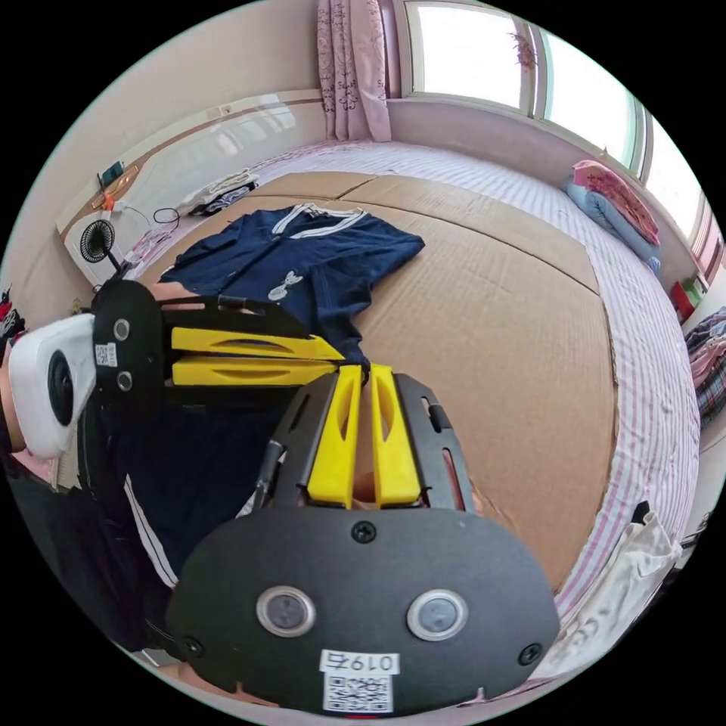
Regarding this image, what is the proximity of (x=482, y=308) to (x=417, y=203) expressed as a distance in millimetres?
503

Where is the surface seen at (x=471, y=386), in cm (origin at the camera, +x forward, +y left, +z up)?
(27.4, -14.8, -2.7)

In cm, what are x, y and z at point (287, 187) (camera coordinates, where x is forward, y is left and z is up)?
(80.6, 40.6, 93.3)

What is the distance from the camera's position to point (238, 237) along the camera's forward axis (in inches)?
21.36

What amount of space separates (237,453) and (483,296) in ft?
1.613

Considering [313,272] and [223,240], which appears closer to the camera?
[313,272]

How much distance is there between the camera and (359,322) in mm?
342

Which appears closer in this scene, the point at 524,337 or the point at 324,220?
the point at 524,337

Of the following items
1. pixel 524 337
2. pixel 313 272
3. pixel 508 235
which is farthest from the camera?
pixel 508 235

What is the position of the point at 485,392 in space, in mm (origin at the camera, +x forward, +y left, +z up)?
(267, -168, -35)

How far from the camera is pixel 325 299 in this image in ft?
1.117

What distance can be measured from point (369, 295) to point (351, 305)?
0.038 metres

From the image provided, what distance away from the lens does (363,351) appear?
31.6 cm

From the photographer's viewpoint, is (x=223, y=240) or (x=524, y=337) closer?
(x=524, y=337)

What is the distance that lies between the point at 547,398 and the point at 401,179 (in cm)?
99.1

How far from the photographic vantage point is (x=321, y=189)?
71.2cm

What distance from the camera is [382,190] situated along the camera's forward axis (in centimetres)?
64.4

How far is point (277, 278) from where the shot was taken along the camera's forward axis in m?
0.401

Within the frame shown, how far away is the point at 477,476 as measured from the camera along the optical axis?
0.717 ft

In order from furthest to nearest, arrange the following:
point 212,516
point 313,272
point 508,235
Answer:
point 508,235 → point 313,272 → point 212,516

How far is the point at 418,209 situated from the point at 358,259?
368 mm

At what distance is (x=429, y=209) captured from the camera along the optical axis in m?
0.541

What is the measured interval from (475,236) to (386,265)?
30.8cm
